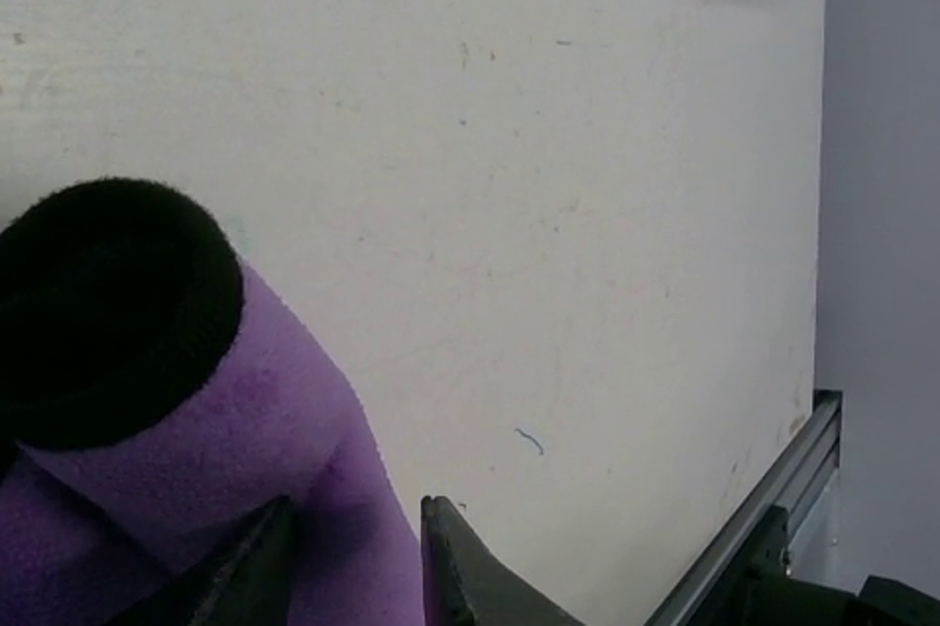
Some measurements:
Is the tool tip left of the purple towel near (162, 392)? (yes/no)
no
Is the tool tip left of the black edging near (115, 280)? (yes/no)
no
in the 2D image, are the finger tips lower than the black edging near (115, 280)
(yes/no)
yes
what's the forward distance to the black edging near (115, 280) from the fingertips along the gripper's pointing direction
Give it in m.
about 0.007 m
